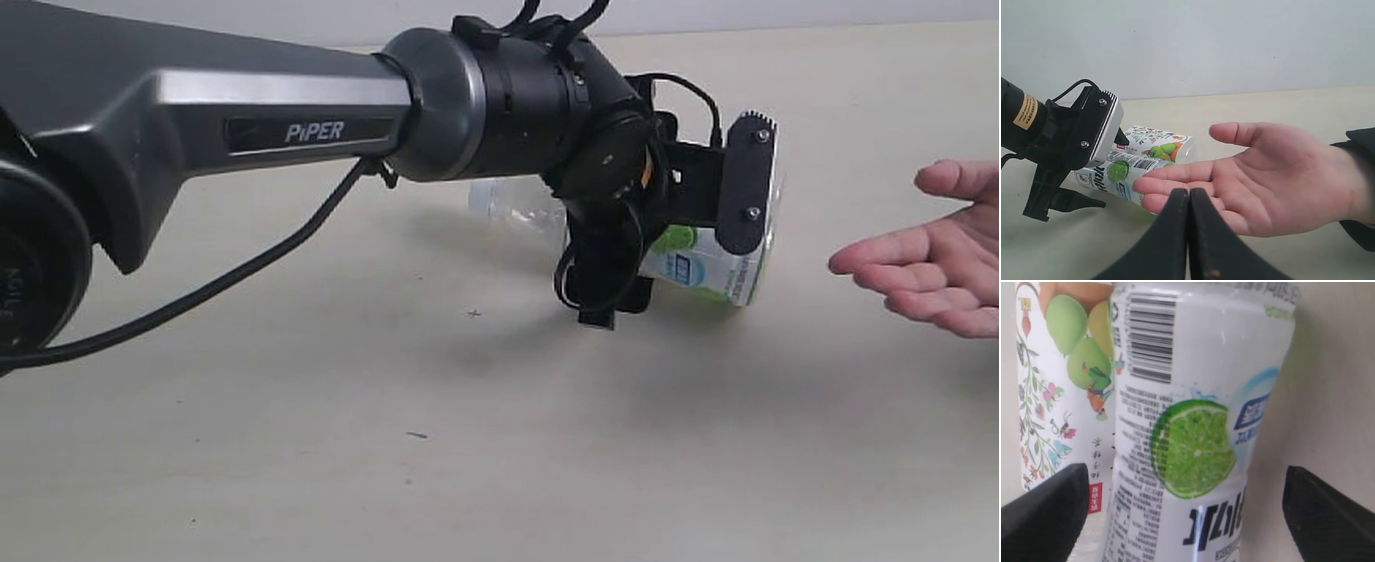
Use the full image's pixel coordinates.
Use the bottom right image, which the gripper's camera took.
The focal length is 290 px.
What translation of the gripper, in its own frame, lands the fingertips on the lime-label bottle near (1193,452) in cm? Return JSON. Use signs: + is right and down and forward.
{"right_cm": 0.1, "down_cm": -2.4, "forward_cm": -1.6}
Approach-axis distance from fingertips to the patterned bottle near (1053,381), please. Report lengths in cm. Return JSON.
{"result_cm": 2.4}
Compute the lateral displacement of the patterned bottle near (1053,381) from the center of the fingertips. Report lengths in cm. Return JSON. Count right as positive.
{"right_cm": -6.1}
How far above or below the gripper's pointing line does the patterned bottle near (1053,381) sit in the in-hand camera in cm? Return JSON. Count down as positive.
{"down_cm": -3.8}
